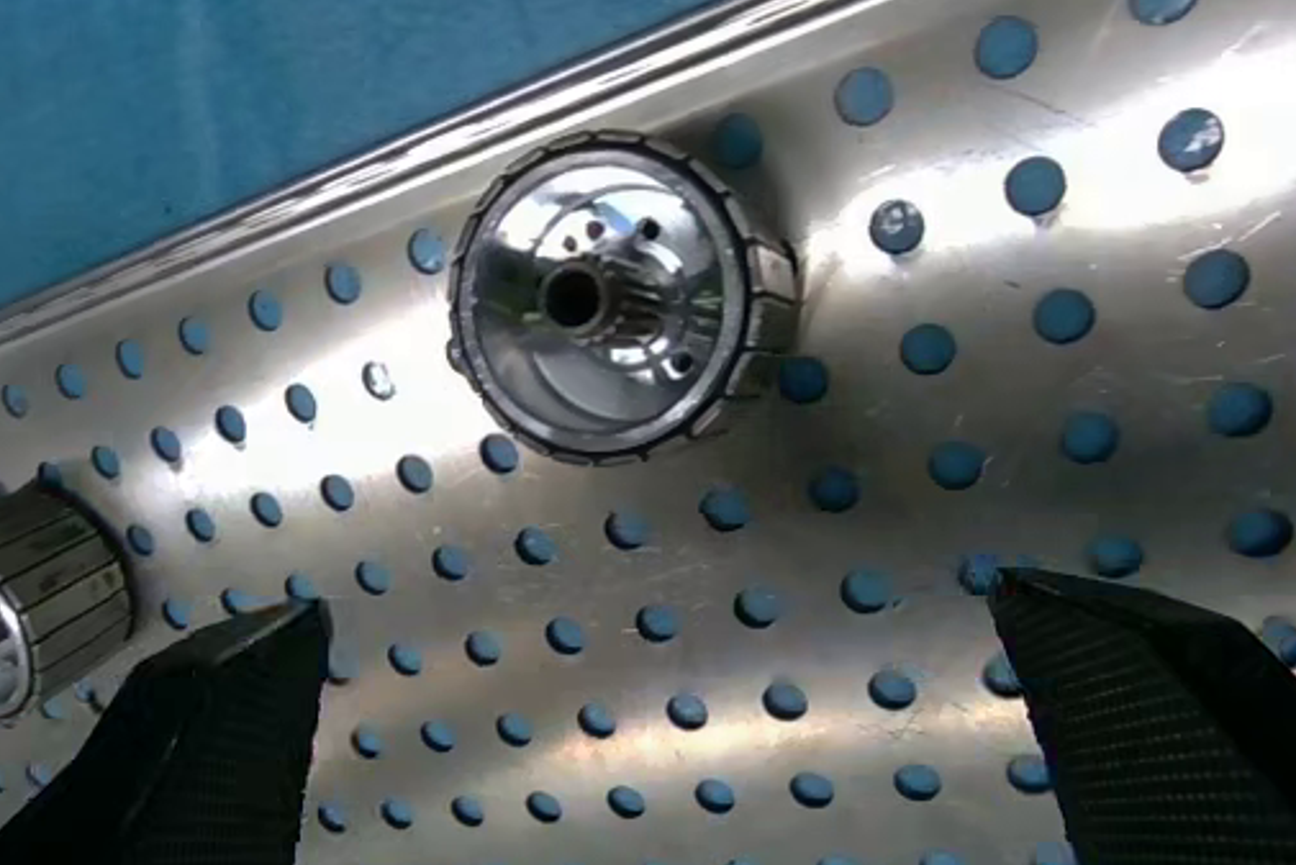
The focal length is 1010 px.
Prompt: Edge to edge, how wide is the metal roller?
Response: around 47 mm

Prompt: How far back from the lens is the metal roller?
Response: around 141 mm

